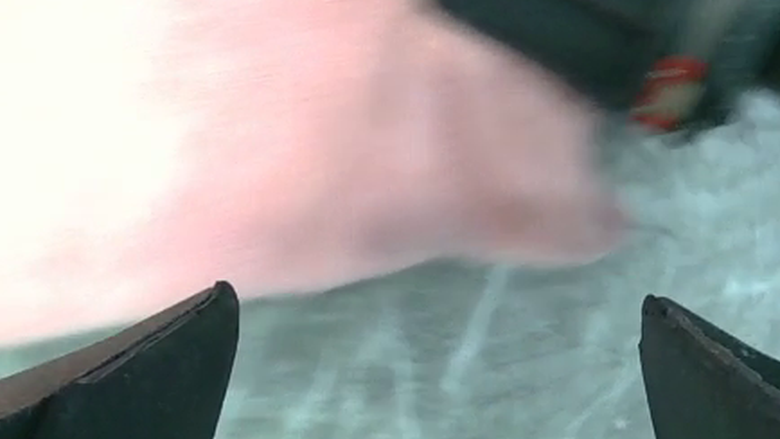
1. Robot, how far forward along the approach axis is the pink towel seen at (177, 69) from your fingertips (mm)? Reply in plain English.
101 mm from the fingertips.
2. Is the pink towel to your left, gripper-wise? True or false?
true
